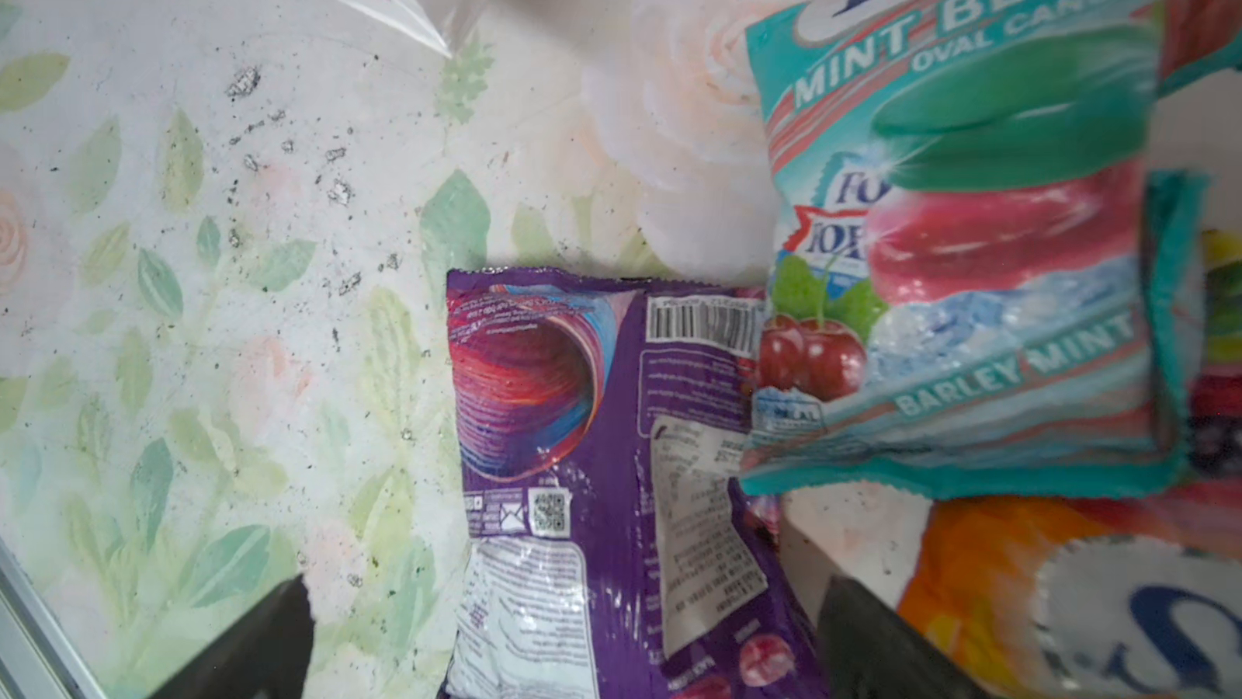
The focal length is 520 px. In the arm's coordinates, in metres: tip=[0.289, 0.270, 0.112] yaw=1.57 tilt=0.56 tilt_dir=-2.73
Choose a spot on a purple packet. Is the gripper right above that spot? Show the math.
Purple packet: pixel (635, 648)
Spot straight below the gripper: (602, 524)
Error right in the image ~ 0.008 m
Error up in the image ~ -0.028 m
Image right, in the arm's axes = (cos(yaw), sin(yaw)) = (cos(1.57), sin(1.57)) = (0.001, 1.000)
Image up, in the arm's axes = (-sin(yaw), cos(yaw)) = (-1.000, 0.001)
Move = error right * image right + error up * image up = 0.008 * (0.001, 1.000) + (-0.028) * (-1.000, 0.001) = (0.028, 0.008) m
Goal = tip + move = (0.289, 0.270) + (0.028, 0.008) = (0.317, 0.278) m
Distance to move = sqrt(0.028**2 + 0.008**2) = 0.029 m
Lined up (within 0.02 m)? 0.029 >= 0.02, so no
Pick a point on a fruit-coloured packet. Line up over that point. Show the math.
Fruit-coloured packet: pixel (1142, 612)
Spot straight below the gripper: (602, 524)
Error right in the image ~ 0.102 m
Error up in the image ~ 0.000 m
Image right, in the arm's axes = (cos(yaw), sin(yaw)) = (cos(1.57), sin(1.57)) = (0.001, 1.000)
Image up, in the arm's axes = (-sin(yaw), cos(yaw)) = (-1.000, 0.001)
Move = error right * image right + error up * image up = 0.102 * (0.001, 1.000) + 0.000 * (-1.000, 0.001) = (0.000, 0.102) m
Goal = tip + move = (0.289, 0.270) + (0.000, 0.102) = (0.289, 0.372) m
Distance to move = sqrt(0.000**2 + 0.102**2) = 0.102 m
Lined up already (within 0.02 m)? 0.102 >= 0.02, so no
